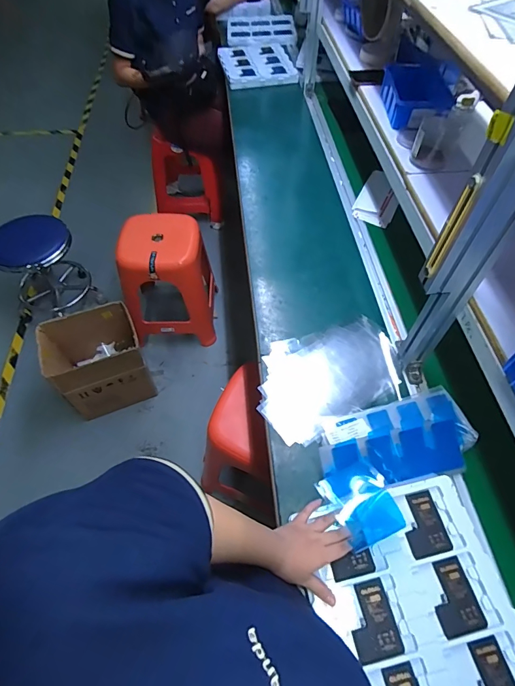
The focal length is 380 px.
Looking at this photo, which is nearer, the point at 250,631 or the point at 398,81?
the point at 250,631

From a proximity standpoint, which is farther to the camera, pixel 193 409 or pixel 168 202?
pixel 168 202

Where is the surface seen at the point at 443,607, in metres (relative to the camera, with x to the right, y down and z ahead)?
(0.269, 0.383, 0.547)

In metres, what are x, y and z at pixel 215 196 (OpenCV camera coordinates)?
(-0.212, -0.738, 1.901)

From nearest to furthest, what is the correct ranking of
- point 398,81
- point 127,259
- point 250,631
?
1. point 250,631
2. point 398,81
3. point 127,259

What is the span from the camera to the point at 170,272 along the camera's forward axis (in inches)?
52.74

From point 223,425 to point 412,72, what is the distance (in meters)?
0.970

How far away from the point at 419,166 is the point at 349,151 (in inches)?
23.25

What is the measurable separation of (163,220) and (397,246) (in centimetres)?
81.5

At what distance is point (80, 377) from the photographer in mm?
1240

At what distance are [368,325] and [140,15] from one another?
4.611ft

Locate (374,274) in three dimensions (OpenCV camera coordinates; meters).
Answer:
(0.294, -0.173, 0.946)

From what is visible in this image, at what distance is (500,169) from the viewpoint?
42.2 centimetres

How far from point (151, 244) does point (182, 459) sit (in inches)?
30.91

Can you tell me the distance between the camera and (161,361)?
1585 mm

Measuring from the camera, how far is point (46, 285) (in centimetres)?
177.6

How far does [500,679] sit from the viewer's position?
500 millimetres

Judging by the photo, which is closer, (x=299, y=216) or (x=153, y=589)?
(x=153, y=589)

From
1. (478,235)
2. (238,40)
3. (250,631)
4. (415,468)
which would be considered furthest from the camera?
(238,40)

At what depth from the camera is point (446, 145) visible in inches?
31.20

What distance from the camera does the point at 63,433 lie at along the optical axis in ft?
4.376

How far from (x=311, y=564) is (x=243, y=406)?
1.728 feet

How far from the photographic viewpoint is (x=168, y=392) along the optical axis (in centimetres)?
154.1
